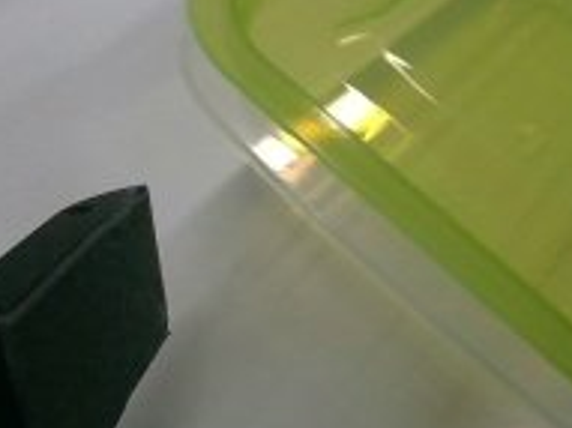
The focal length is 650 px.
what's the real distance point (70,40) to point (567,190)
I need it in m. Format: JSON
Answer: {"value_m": 0.12}
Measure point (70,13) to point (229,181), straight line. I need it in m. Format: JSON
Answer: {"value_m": 0.06}
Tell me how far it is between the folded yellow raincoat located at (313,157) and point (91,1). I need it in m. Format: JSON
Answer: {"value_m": null}
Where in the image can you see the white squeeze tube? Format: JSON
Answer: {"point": null}
